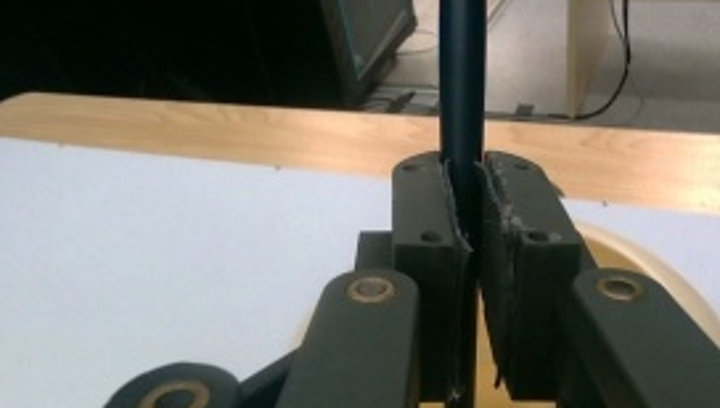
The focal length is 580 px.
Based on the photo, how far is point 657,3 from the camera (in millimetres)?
2021

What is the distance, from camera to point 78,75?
138.0 cm

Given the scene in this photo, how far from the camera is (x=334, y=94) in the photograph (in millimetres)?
1607

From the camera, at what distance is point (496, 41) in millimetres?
2045

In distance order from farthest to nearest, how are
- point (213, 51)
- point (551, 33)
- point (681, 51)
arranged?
point (551, 33) → point (681, 51) → point (213, 51)

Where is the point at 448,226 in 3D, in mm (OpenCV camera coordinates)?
(13, 3, 85)

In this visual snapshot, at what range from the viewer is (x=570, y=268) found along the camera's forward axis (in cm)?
7.8

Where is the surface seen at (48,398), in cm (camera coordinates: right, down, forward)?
(-13.6, 8.6, 26.9)

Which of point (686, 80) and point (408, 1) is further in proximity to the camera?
point (408, 1)

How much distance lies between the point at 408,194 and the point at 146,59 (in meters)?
1.587

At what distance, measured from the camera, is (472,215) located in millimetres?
101

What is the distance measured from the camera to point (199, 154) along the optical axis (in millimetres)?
456

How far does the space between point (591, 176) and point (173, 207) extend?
10.05 inches

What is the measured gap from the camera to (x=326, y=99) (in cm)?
161.5

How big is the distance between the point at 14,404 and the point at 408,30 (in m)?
2.031

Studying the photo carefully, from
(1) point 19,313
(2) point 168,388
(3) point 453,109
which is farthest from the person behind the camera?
(1) point 19,313

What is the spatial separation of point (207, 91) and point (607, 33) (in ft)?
3.957

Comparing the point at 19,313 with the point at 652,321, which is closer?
the point at 652,321

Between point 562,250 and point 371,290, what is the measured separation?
1.07 inches

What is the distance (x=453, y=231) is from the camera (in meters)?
0.084

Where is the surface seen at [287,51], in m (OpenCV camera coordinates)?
(-0.180, -0.389, 1.522)

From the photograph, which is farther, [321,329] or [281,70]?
[281,70]

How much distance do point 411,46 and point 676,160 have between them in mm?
1882
